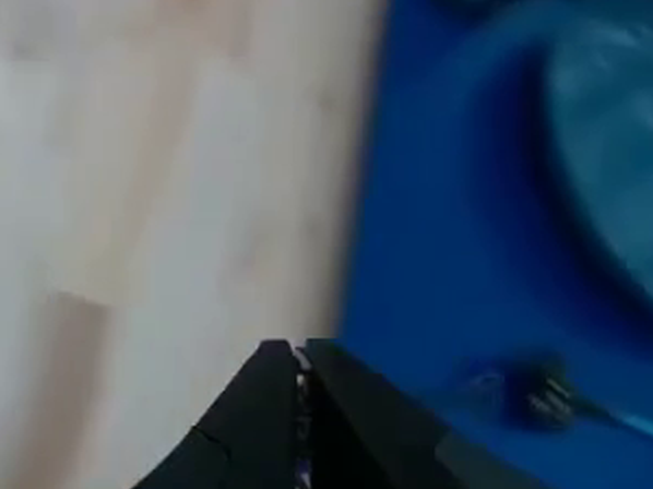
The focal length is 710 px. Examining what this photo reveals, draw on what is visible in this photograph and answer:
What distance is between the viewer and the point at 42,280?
11.51 inches

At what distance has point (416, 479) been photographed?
65 mm

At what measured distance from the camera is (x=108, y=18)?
1.139ft

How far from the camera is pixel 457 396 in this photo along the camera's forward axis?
1.252ft

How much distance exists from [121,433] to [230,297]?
3.20 inches

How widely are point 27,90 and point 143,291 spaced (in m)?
0.109

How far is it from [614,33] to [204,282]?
34.4cm

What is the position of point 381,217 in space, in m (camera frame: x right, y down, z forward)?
(0.028, -0.015, 0.391)

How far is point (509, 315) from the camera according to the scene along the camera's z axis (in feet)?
1.366

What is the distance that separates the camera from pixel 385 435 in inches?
2.92

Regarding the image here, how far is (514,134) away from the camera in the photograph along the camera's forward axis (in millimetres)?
465

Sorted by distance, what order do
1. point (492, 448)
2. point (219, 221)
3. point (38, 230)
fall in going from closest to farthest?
point (38, 230), point (219, 221), point (492, 448)

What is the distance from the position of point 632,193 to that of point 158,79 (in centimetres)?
29.5

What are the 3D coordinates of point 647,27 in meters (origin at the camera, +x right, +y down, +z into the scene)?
(0.220, -0.151, 0.524)

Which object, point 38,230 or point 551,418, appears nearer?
point 38,230

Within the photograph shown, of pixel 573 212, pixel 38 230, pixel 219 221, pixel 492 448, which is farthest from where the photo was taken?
pixel 573 212

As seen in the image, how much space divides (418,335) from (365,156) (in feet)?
0.336

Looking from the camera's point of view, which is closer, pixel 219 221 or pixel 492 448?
pixel 219 221

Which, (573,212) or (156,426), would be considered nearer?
(156,426)

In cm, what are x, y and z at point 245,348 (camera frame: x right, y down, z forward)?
(-3.9, 4.9, 33.1)

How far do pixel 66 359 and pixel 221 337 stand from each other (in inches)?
2.84

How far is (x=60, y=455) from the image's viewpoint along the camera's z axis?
0.903 feet

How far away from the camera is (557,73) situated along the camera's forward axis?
0.463m
